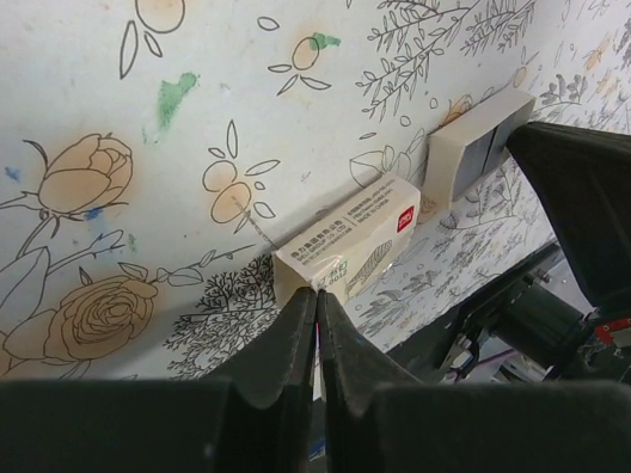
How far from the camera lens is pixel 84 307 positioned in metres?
0.109

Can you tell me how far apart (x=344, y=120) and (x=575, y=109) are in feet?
0.706

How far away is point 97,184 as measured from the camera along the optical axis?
95 millimetres

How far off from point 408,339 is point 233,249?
0.199 meters

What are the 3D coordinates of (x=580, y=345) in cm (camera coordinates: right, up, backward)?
(21.7, -9.0, -37.7)

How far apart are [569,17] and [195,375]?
0.712 ft

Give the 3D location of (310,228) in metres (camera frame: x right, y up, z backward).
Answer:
(-0.002, 0.002, -0.150)

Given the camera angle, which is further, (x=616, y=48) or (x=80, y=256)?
(x=616, y=48)

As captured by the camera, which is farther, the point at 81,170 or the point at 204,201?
the point at 204,201

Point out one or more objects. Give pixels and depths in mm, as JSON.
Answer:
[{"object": "cardboard box", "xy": [348, 239], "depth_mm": 146}]

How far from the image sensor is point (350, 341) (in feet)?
0.323

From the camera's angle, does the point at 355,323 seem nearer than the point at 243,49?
No

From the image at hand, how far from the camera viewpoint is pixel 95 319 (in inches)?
4.47

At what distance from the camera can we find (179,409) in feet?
0.107

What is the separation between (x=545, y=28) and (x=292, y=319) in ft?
0.563

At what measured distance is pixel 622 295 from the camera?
0.583ft

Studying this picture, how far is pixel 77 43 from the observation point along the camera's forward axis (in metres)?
0.079

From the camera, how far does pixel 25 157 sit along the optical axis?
0.083 metres
